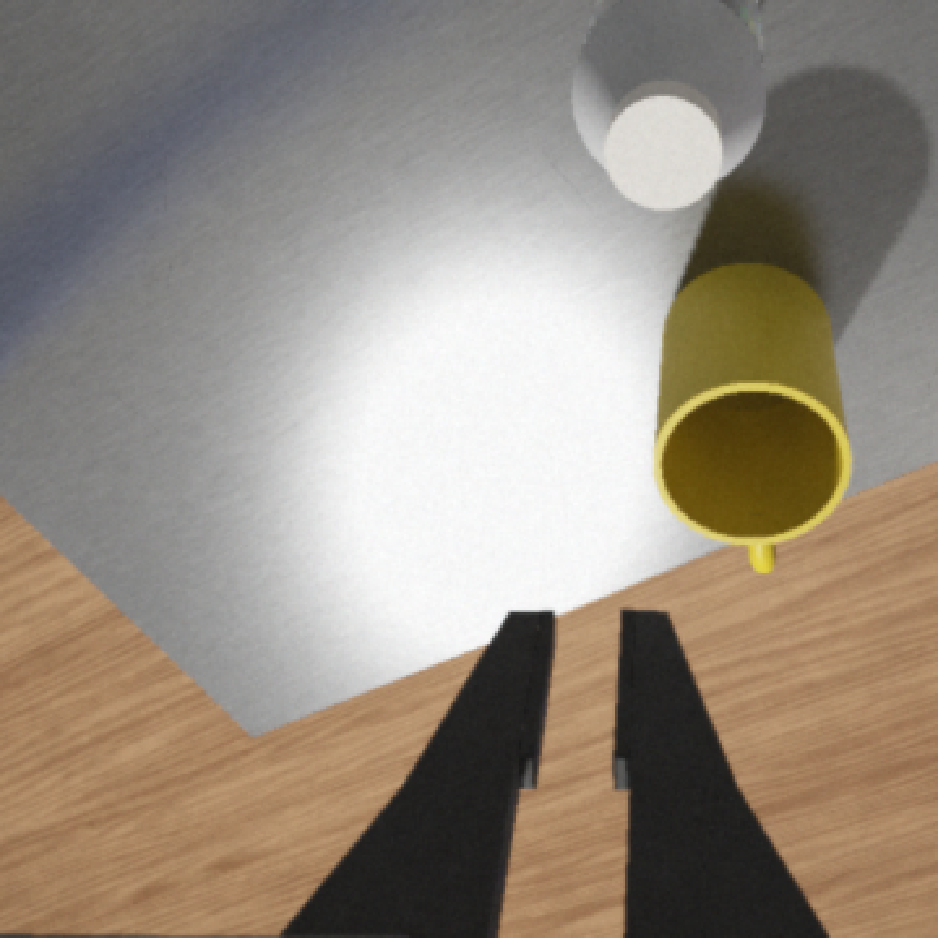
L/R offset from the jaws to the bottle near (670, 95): 1.2 centimeters right
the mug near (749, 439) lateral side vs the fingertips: right
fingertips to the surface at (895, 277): 33.6 centimeters
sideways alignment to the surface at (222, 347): 17.3 centimeters left
